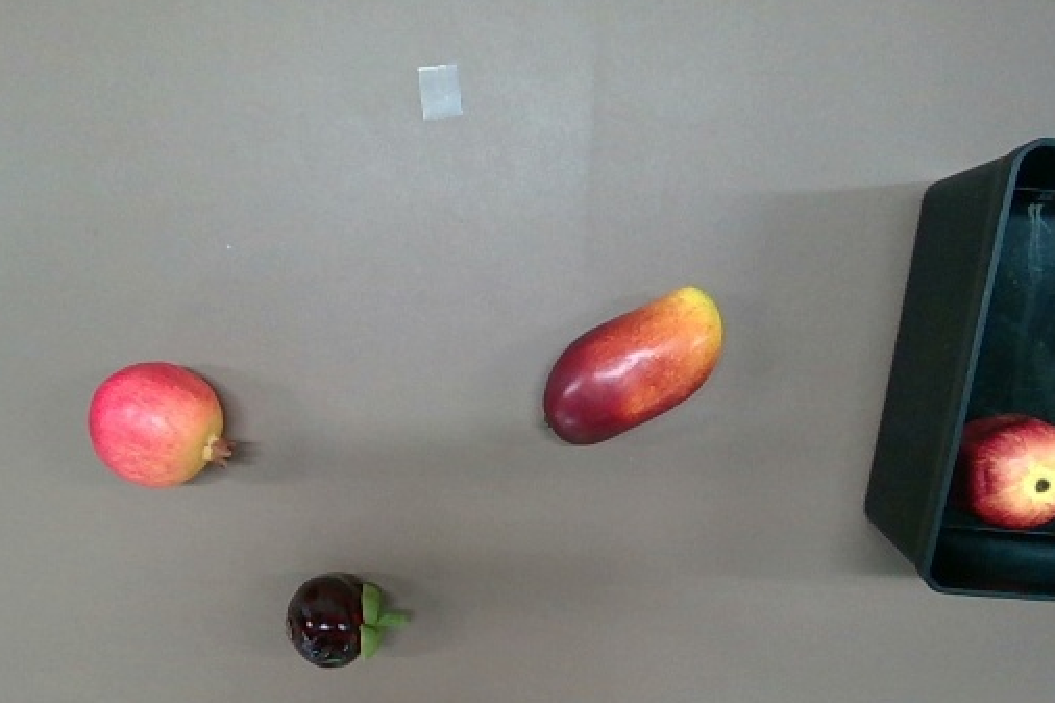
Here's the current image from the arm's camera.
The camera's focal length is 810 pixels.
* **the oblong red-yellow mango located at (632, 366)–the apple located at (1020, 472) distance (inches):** 9.4
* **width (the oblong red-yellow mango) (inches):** 2.4
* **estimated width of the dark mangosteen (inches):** 2.6
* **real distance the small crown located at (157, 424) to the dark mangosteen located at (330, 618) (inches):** 6.3
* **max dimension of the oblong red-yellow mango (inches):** 4.6
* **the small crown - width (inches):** 3.1
